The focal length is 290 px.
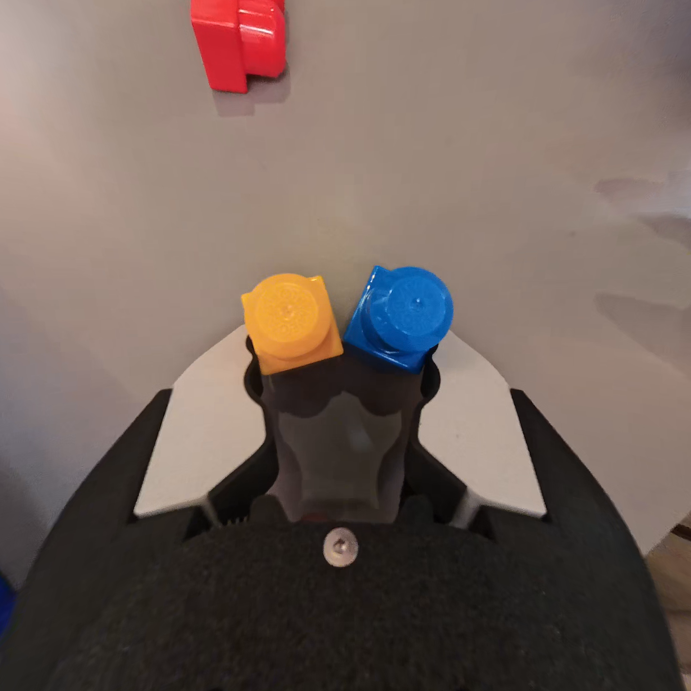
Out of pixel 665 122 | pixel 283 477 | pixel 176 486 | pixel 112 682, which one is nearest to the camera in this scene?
pixel 112 682

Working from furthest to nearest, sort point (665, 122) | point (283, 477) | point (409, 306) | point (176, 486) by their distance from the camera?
point (665, 122), point (283, 477), point (409, 306), point (176, 486)

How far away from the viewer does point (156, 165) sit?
151 millimetres

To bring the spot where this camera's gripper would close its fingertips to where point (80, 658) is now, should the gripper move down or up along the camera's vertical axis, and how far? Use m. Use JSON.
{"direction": "down", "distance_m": 0.051}

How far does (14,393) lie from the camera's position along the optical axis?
13.6cm

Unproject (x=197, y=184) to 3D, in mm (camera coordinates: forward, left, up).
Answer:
(151, 77, 84)

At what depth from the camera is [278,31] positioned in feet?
0.447

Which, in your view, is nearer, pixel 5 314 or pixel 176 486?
pixel 176 486

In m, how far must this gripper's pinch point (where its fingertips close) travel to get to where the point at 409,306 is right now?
0.060

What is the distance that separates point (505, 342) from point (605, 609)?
4.76 inches

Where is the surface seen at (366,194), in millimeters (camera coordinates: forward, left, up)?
(155, -11, 81)

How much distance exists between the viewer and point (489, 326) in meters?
0.151

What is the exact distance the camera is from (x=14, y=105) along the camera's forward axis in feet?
0.494

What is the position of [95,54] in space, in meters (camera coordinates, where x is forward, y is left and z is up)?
(0.156, 0.134, 0.157)

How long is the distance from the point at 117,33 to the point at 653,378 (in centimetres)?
34.0

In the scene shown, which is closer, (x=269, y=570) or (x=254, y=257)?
(x=269, y=570)

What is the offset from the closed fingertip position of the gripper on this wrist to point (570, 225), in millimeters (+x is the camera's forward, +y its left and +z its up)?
(15, -124, 56)

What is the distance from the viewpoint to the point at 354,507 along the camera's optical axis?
138 mm

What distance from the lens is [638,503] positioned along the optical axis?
14.4 cm

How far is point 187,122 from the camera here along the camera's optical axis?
6.08 inches

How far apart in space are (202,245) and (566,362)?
0.646 ft

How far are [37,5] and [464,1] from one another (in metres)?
0.237

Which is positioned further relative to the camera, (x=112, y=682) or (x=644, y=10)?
(x=644, y=10)

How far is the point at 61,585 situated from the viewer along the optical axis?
48 mm

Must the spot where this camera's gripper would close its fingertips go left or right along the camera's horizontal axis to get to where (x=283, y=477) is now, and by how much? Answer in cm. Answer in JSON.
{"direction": "left", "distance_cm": 2.9}

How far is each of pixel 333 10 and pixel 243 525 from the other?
0.821 feet

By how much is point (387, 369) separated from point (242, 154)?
137 millimetres
